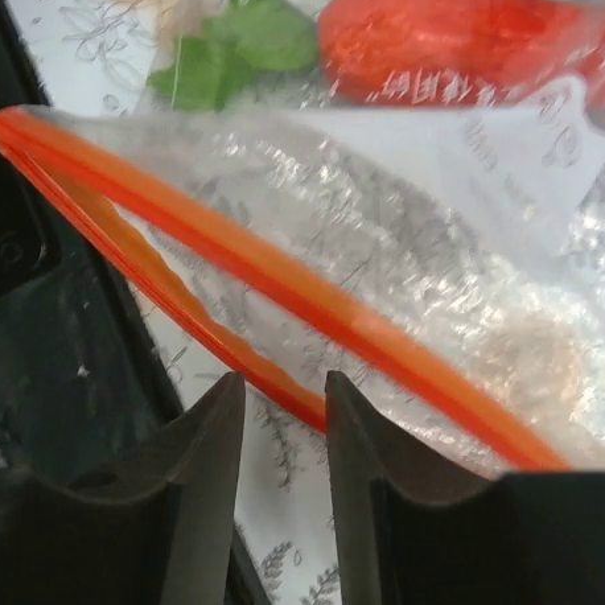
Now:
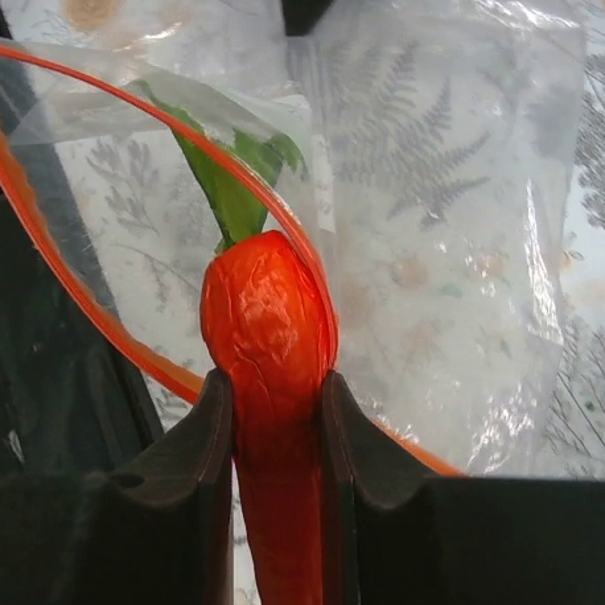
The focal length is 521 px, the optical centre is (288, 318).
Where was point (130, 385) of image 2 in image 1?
[244, 599]
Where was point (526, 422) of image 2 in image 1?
out of view
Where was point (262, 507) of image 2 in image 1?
moved
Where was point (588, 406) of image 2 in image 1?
out of view
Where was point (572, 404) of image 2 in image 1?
out of view
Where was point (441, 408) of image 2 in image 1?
out of view
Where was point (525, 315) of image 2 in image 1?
out of view
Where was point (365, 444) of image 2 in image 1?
on the gripper
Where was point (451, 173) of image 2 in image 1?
out of view
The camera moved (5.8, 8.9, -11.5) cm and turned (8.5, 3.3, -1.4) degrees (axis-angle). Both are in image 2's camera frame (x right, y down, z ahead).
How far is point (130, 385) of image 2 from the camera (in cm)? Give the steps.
Match in image 1: (244, 599)
Lens distortion: small
Corrected for the turn = (244, 599) rotated by (-8.5, -3.3, 1.4) degrees = (199, 709)
Parallax in y = 709 - 385 = 324 px
Pixels from centre = 709 - 318 = 391 px
Depth = (focal length * move down - pixels from centre * move ahead) / parallax = (521 * 8.9 - 391 * (-11.5)) / 324 = (4636.9 - (-4496.5)) / 324 = 9133.4 / 324 = 28.2 cm
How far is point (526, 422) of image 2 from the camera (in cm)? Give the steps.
Match in image 1: out of view, so can't triangulate
Depth ~ 26.1 cm
